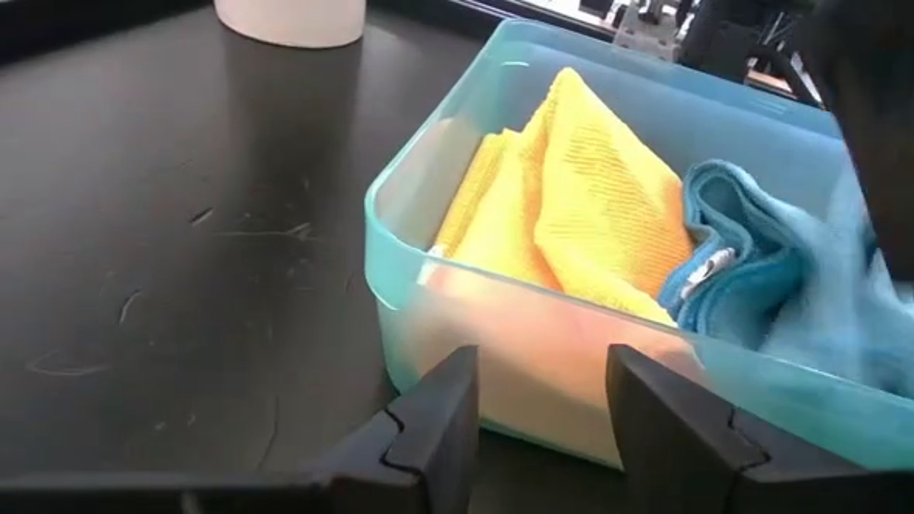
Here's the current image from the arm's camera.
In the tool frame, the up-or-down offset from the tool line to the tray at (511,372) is 1.1 centimetres down.
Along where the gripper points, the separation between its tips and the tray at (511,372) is 1.8 centimetres.
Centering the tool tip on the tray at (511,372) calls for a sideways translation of 0.7 centimetres left.
